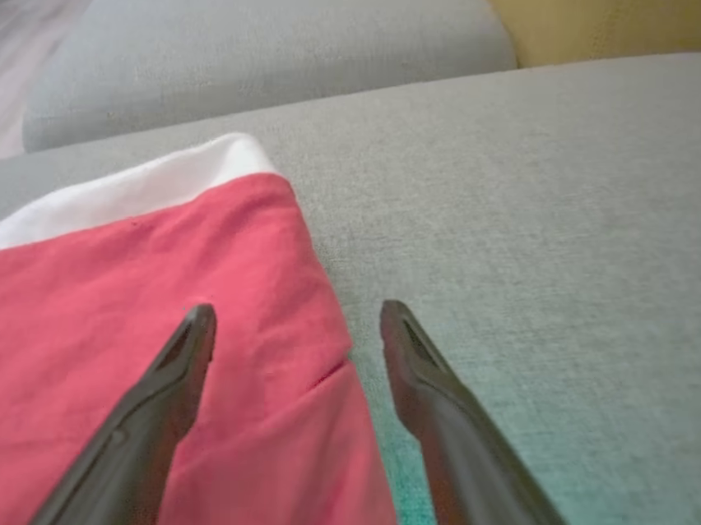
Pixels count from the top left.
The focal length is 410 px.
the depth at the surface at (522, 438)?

~12.0cm

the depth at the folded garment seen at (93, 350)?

~10.6cm

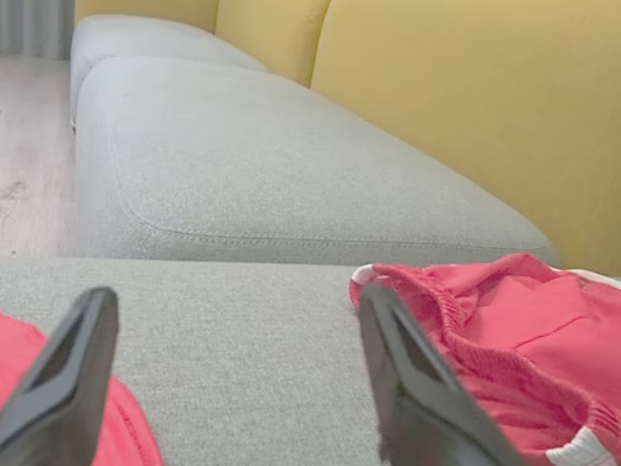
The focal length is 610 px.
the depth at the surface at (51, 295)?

~35.0cm

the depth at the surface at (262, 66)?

~185.3cm

